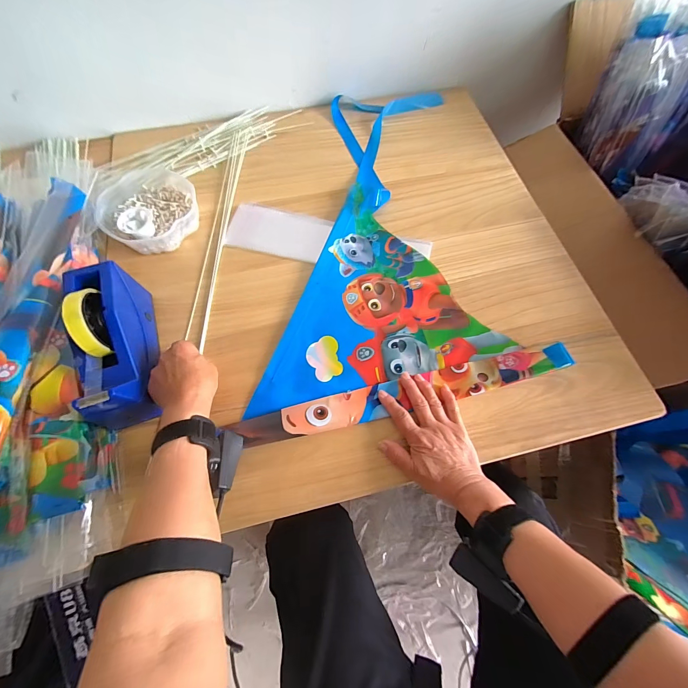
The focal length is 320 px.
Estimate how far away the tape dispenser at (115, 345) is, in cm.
41.6
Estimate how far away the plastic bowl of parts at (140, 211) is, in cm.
55.6
